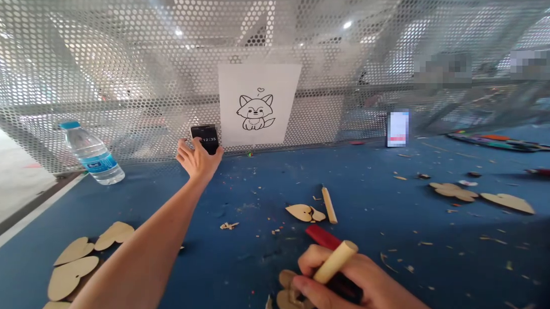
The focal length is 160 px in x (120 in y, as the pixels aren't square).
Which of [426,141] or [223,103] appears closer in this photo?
[223,103]

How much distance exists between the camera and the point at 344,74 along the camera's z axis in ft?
1.63

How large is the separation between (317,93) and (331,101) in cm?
6.9

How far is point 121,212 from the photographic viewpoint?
0.27 m

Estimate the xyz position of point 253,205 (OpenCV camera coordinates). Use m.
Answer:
(-0.049, 0.146, 0.348)

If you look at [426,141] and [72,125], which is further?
[426,141]

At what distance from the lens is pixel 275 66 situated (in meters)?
0.40

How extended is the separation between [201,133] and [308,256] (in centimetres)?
40.7

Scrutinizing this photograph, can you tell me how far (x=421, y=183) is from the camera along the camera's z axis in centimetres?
51.3

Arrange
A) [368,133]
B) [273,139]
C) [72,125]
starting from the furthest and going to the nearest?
[368,133] → [273,139] → [72,125]

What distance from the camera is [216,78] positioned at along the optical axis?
0.36 metres

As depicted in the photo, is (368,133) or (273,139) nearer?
(273,139)

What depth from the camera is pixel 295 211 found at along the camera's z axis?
0.35 m

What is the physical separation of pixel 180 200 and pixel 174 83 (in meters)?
0.43

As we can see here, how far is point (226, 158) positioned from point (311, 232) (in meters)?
0.35

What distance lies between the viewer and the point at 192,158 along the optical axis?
1.196 ft

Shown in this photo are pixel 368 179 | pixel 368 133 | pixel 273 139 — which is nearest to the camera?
pixel 368 179

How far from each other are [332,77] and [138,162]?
68.7cm

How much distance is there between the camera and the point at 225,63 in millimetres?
344

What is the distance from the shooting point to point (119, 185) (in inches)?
13.47

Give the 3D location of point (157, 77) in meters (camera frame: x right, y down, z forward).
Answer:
(-0.339, -0.302, 0.383)

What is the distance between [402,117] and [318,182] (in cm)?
50.8

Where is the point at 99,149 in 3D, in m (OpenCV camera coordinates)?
(-0.414, -0.014, 0.283)
